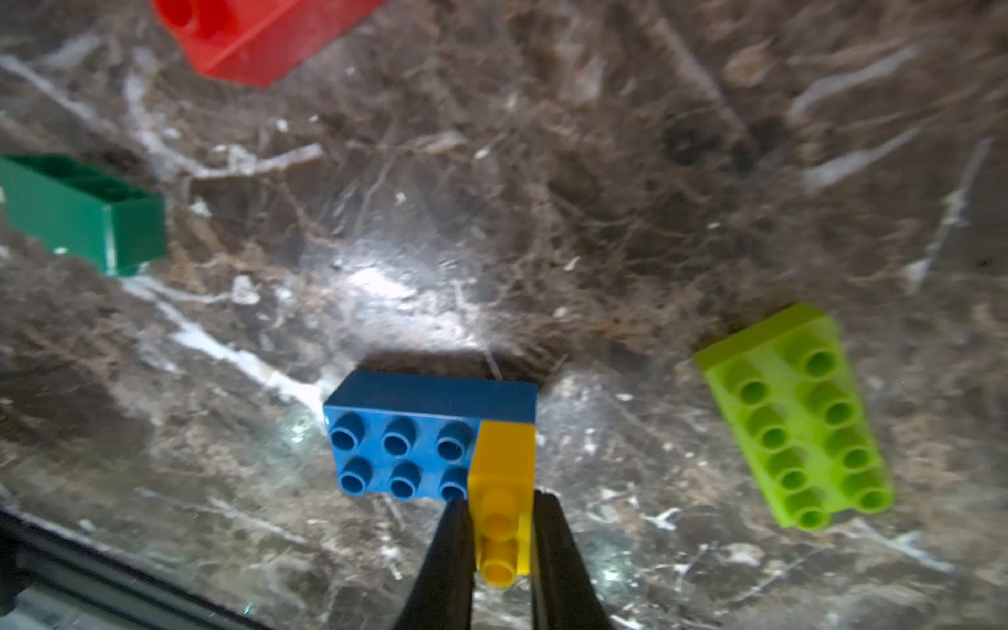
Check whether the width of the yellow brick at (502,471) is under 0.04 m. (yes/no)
yes

